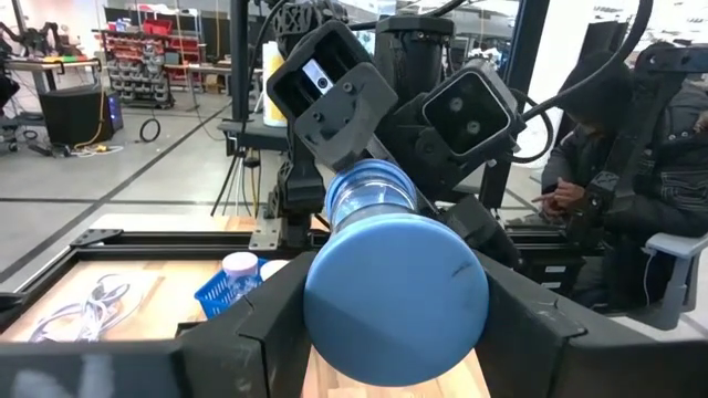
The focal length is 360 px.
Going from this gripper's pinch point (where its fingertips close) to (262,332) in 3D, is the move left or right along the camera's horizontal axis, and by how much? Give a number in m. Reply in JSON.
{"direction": "left", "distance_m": 0.026}

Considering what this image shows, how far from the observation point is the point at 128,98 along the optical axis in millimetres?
4759

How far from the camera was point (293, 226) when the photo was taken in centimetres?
64.9

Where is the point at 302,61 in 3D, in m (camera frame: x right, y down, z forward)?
(-0.032, -0.082, 0.207)

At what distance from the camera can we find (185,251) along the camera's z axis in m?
0.625

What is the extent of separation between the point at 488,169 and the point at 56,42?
5.119m

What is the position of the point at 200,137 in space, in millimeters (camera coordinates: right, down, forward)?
(-1963, -812, 4481)

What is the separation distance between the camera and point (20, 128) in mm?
3716

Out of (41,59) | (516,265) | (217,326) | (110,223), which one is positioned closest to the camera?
(217,326)

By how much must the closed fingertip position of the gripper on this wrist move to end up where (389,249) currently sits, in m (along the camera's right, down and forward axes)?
(-0.003, -0.008, -0.028)

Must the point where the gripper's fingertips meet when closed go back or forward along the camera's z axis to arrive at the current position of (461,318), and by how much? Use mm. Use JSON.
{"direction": "back", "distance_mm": 25}

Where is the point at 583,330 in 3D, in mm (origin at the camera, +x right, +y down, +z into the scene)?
(38, 22, 60)

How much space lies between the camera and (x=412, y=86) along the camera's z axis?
0.919 feet

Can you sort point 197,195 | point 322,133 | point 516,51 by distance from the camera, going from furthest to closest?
point 197,195 > point 516,51 > point 322,133

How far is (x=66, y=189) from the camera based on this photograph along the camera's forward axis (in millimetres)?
2852

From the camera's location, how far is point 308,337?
0.086 meters

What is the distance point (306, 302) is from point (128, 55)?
18.402 feet

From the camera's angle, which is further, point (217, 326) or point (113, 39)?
point (113, 39)

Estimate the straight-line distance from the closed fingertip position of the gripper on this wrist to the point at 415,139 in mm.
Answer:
138

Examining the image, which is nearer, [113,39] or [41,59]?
[41,59]

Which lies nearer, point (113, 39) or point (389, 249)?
point (389, 249)

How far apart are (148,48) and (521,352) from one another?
216.68 inches

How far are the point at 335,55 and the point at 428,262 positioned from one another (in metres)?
0.170

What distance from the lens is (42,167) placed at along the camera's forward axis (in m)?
3.214

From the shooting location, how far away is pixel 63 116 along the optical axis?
3464mm

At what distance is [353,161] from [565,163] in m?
1.457

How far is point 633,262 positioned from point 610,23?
10.529ft
